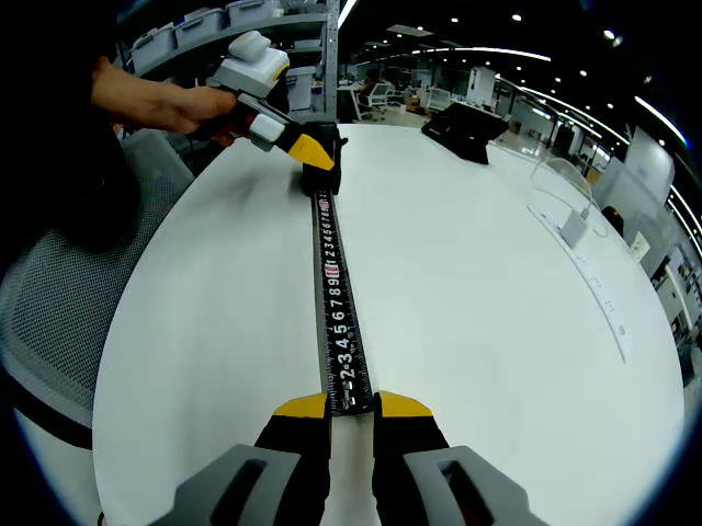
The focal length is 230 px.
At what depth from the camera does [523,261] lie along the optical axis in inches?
8.48

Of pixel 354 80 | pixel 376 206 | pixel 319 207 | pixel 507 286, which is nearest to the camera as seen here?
pixel 507 286

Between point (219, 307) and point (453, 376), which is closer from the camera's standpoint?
point (453, 376)

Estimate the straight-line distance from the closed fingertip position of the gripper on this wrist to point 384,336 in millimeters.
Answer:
40

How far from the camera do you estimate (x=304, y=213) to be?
24.3 cm

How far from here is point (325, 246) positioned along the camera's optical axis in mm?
196

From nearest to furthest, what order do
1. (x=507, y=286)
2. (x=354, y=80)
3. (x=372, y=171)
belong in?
1. (x=507, y=286)
2. (x=372, y=171)
3. (x=354, y=80)

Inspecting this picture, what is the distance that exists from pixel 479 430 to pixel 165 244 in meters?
0.350

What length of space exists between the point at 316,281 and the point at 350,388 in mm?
91

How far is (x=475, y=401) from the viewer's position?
0.124 m

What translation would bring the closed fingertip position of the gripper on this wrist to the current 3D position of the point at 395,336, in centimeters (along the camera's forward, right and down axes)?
(3.0, 2.5, -2.2)

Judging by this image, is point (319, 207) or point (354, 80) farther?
point (354, 80)

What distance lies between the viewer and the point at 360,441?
0.359 feet

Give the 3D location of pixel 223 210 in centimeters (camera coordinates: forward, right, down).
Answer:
(24.9, -16.3, -8.5)

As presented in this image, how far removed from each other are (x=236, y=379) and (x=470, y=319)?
17.6cm

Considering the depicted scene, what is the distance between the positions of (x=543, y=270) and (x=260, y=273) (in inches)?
12.05

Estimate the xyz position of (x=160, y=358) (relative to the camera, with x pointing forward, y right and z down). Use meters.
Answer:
(0.126, -0.149, 0.062)

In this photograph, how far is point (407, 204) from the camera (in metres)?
0.265

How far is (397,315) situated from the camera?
0.167 meters

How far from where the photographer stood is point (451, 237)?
0.754 ft

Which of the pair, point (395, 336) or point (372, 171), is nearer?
point (395, 336)

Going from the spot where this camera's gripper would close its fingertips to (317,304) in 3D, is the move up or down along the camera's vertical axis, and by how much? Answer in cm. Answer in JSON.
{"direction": "up", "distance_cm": 4.3}

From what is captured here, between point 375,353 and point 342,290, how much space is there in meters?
0.050

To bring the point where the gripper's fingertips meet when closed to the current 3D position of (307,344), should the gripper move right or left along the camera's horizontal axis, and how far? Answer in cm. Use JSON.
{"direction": "left", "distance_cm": 3.5}

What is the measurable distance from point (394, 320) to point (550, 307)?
174 mm

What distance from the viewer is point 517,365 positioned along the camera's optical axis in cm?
14.0

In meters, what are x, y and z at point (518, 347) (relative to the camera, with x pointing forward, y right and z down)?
(0.149, 0.134, 0.056)
